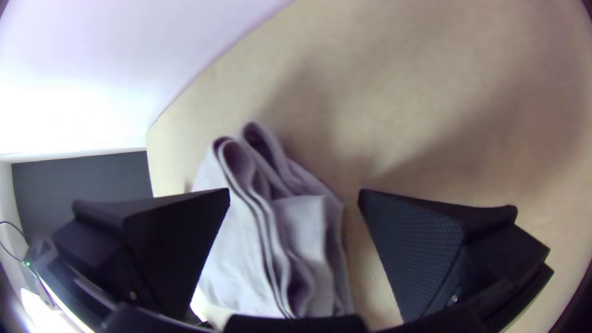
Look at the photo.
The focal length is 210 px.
Q1. I want to know how far the spot at column 355, row 253 is from the camera. Give it in centimetres. Tell me briefly.
A1. 11.5cm or so.

Q2. Tell me the distance from the viewpoint to the spot at column 369, row 271. Give it in centimetres. Tell me briefly.
A2. Roughly 11.2cm from the viewpoint.

Q3. depth of the spot at column 339, row 309
Give it in centimetres. Tell me briefly.
A3. Roughly 10.3cm.

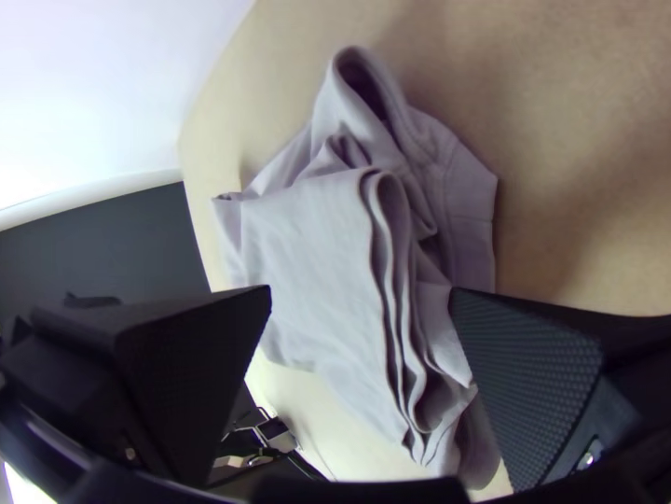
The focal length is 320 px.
Q4. I want to know how far the spot at column 215, row 232 is from the camera. Give it in centimetres. Tell me briefly.
A4. 51.9cm or so.

Q5. Tell me the distance from the viewpoint to the spot at column 557, row 210. Give it in centimetres. Tell me briefly.
A5. Roughly 9.6cm from the viewpoint.

Q6. depth of the spot at column 244, row 45
Give it in centimetres. Tell me briefly.
A6. Roughly 25.6cm.

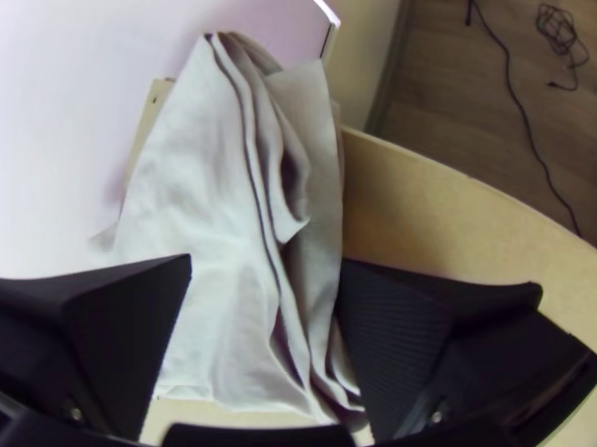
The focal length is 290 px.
Q7. I want to know how far the spot at column 417, row 134 is from the camera. Give it in centimetres. Tell me briefly.
A7. 94.7cm or so.

Q8. Tell me the distance from the viewpoint to the spot at column 123, row 55. Give it in centimetres. Tell me briefly.
A8. Roughly 23.0cm from the viewpoint.

Q9. depth of the spot at column 28, row 241
Give it in centimetres. Tell me briefly.
A9. Roughly 22.3cm.

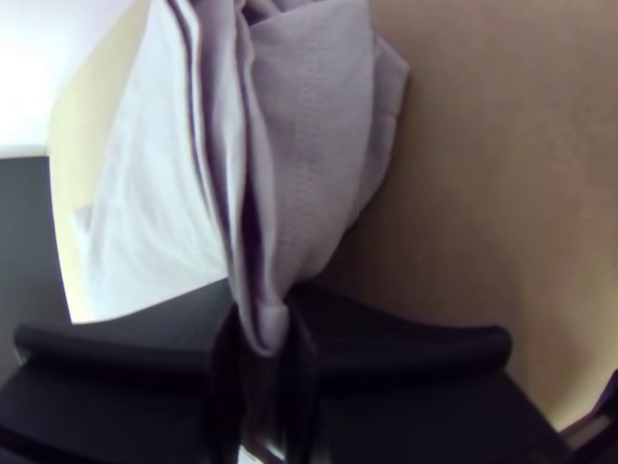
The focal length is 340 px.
Q10. I want to know how far the spot at column 374, row 173 is from the camera. Give it in centimetres. Tell me briefly.
A10. 9.9cm or so.

Q11. Tell me the distance from the viewpoint to the spot at column 452, row 363. Give it in centimetres. Tell me briefly.
A11. Roughly 4.1cm from the viewpoint.

Q12. depth of the spot at column 154, row 313
Give it in centimetres. Tell me briefly.
A12. Roughly 6.0cm.

